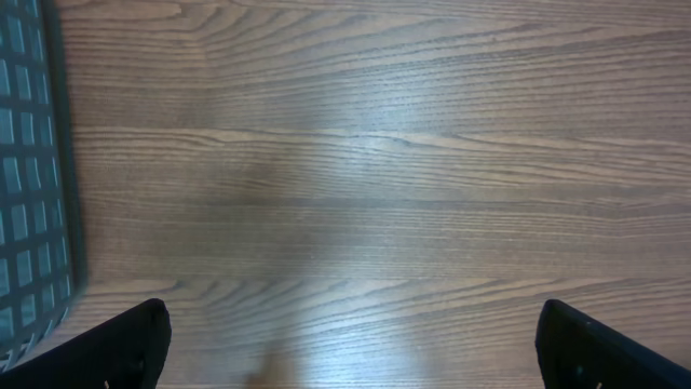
Q1. Let me know the depth of point (403, 215). Measure in millimeters. Just the number.
A1. 387

Q2. What distance is there between point (403, 215) and point (410, 69)? Measure in millimeters. Just the number.
A2. 156

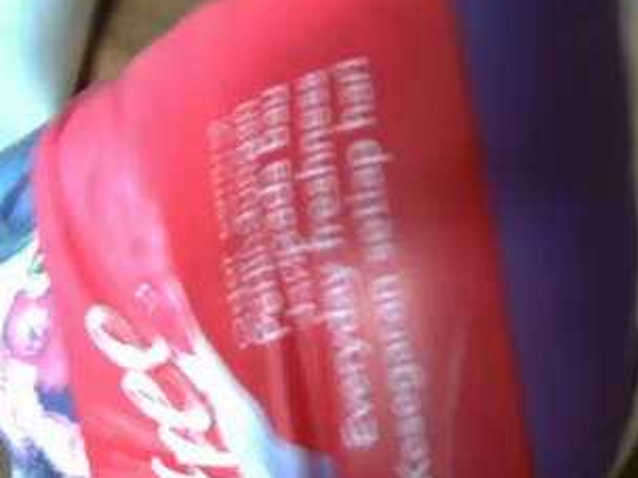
Q3. Let me know the depth of point (333, 209). Measure in millimeters. Just the number.
A3. 67

Q4. What distance is there between point (565, 182) and point (521, 1)? Measure in millimeters. Just the number.
A4. 18

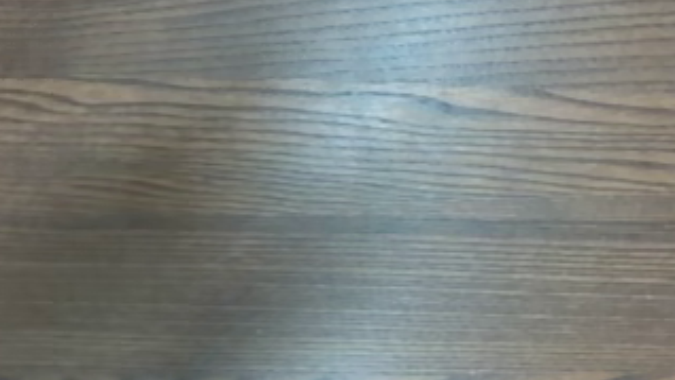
Q5. Let me know the depth of point (472, 177). Measure in millimeters. Just the number.
A5. 385

Q6. What distance is there between point (472, 177) and point (364, 194)? Measure in millimeters. Just the number.
A6. 61

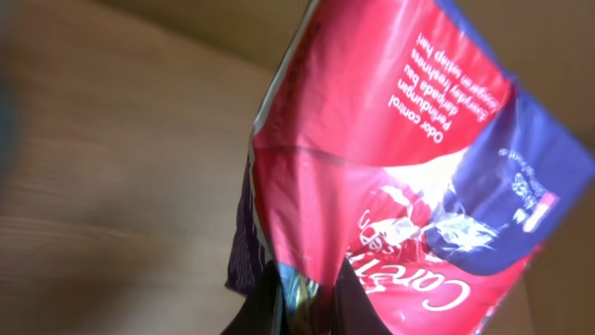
Q7. Let me know the depth of point (15, 234). Measure in millimeters. Just the number.
A7. 389

Q8. What distance is there between point (178, 82) and point (235, 34)? Measure in millimeters. Just the number.
A8. 145

